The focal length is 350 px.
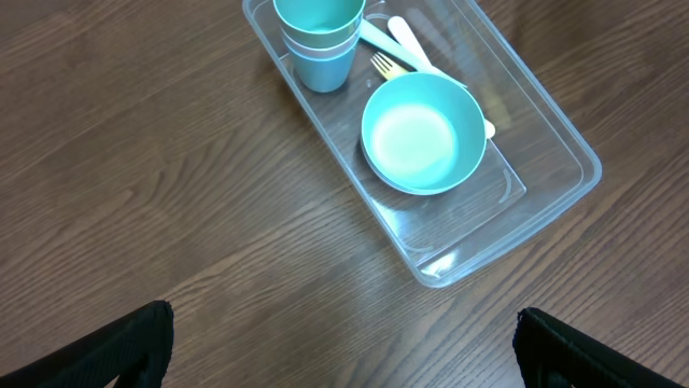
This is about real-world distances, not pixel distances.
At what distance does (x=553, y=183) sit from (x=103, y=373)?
367 mm

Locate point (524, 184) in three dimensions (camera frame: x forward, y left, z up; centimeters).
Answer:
(38.4, -19.7, 1.1)

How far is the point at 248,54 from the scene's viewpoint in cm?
41.8

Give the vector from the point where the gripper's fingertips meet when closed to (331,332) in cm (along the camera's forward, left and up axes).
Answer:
(26.3, 1.5, -10.7)

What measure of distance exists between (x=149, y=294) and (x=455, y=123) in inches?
14.55

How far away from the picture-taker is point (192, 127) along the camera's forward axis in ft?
1.31

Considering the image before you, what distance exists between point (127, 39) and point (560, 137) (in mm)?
491

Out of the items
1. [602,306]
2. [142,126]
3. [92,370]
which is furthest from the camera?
[142,126]

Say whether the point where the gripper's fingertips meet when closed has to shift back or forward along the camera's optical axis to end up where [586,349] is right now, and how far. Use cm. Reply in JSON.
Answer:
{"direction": "back", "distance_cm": 2.6}

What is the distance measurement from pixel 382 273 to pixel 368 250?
1.09 inches

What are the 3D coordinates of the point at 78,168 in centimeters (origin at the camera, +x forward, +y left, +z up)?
(39.2, 30.4, 3.0)

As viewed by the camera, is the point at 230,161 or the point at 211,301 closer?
the point at 211,301

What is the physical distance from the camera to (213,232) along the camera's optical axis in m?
0.38

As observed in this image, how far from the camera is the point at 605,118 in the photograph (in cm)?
40.1

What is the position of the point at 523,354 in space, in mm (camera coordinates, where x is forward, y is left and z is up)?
(91, -47, -42)

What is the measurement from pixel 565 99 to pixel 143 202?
1.627 feet

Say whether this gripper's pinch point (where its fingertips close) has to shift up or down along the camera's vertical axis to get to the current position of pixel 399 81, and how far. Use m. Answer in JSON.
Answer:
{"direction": "up", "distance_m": 0.146}

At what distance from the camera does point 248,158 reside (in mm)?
394

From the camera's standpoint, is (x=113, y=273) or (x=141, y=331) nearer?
(x=141, y=331)

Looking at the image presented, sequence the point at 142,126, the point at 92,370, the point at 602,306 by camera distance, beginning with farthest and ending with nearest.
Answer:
the point at 142,126
the point at 602,306
the point at 92,370

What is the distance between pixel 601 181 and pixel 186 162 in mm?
466

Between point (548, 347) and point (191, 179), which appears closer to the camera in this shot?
point (548, 347)

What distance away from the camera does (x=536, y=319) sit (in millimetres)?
85

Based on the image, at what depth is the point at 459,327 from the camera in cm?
35.9

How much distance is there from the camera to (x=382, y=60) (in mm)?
413

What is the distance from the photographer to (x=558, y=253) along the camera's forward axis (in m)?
0.37

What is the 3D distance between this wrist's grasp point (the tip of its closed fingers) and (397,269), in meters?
0.28
